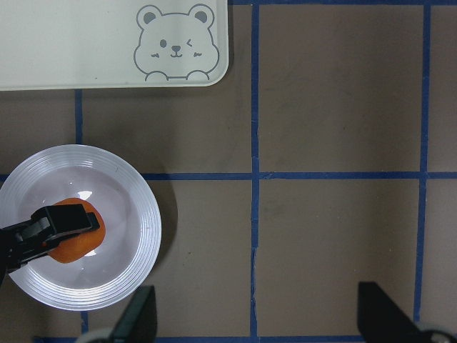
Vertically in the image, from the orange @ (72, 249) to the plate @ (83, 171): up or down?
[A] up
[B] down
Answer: [A]
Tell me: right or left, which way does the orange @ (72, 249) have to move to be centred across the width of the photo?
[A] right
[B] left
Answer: [A]
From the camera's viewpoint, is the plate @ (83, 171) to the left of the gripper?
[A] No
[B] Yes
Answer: [B]
